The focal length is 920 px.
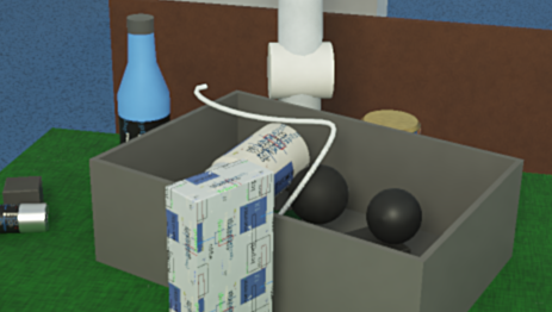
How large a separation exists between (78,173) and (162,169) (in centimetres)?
19.9

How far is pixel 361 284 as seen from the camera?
0.824m

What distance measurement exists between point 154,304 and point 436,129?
0.722 m

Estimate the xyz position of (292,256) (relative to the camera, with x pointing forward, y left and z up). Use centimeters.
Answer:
(85.9, -1.6, -9.4)

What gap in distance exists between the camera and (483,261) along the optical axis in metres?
0.934

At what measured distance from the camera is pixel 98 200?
98.2cm

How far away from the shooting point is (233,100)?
45.45 inches

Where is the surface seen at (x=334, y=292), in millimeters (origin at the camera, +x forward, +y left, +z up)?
(845, -54, -125)

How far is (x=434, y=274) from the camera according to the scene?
81.1 centimetres

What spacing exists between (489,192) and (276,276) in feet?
0.747

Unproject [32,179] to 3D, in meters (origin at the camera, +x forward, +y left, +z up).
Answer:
(1.110, 0.285, -0.027)

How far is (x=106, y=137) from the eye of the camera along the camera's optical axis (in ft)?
4.363

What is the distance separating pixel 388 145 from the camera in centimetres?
106.2

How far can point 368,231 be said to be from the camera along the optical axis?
95.1 centimetres

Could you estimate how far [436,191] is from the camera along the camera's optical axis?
1.046 m
